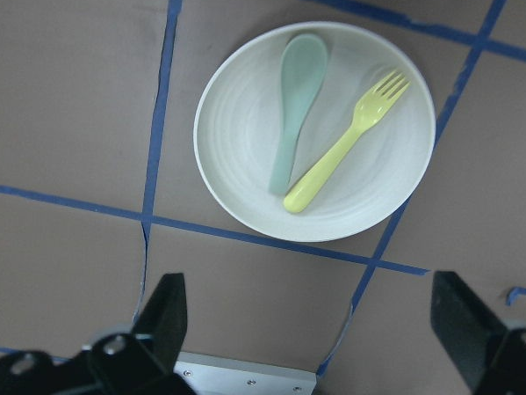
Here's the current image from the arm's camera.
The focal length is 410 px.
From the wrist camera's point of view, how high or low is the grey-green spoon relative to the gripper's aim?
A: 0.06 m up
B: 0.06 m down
A
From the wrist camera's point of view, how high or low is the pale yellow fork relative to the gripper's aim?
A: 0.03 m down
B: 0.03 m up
B
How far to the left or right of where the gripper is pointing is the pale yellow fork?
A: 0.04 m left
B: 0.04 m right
B
